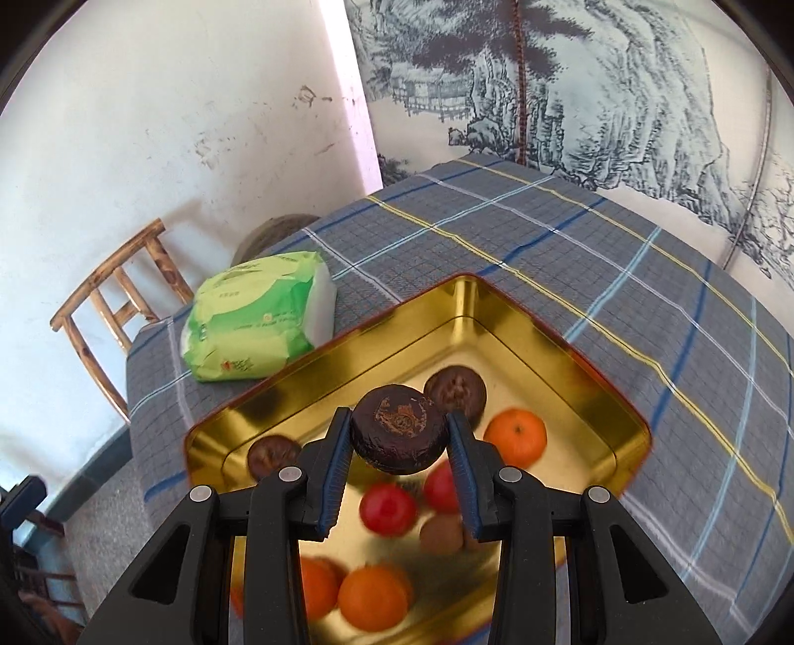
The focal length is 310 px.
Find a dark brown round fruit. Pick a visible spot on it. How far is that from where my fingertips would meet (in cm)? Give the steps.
Where the fingertips would meet: at (400, 420), depth ≈ 12.9 cm
Dark brown round fruit: at (401, 433), depth ≈ 10.7 cm
Ahead = object depth − fingertip depth = 10.7 − 12.9 = -2.2 cm
Right of the fingertips ≈ 0.0 cm
Down from the fingertips ≈ -0.1 cm
Distance = √(ahead² + right² + down²) = √((-2.2)² + 0.0² + (-0.1)²) = 2.2 cm
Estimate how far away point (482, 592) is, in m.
0.122
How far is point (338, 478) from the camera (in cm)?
8.5
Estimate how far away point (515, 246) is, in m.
0.309
